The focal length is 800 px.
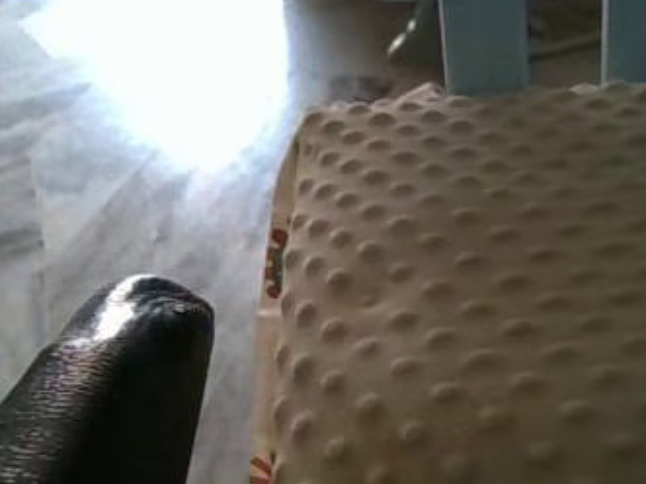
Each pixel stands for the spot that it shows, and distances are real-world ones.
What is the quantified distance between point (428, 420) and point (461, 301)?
5.6cm

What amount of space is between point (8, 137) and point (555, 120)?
114.3 cm

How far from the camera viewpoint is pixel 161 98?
137.5 cm

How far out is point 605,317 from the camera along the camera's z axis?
29.0 cm

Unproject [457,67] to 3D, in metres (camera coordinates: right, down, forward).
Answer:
(0.077, -0.099, 0.452)

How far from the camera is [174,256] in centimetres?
104.9

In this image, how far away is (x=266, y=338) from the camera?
1.173ft

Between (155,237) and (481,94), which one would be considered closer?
(481,94)

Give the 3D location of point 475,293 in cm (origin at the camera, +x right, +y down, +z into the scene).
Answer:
(6.1, 2.1, 31.3)

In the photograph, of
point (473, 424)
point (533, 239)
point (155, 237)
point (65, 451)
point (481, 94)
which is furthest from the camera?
point (155, 237)

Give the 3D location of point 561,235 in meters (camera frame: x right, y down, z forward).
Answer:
(0.101, -0.003, 0.329)

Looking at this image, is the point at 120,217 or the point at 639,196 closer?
the point at 639,196

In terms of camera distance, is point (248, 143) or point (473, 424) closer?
point (473, 424)

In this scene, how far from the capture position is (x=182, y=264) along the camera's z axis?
40.64 inches

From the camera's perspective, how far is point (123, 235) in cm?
110.0

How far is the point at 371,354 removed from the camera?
0.984 feet

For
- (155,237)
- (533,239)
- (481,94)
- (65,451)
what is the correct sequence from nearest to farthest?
(65,451) → (533,239) → (481,94) → (155,237)

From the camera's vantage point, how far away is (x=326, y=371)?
302 millimetres

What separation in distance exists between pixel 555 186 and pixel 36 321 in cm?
79.5

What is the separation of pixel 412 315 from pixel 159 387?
0.230 meters

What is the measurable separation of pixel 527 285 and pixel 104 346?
249 millimetres

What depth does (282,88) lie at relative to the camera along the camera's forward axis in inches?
52.56

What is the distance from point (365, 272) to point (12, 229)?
3.050ft
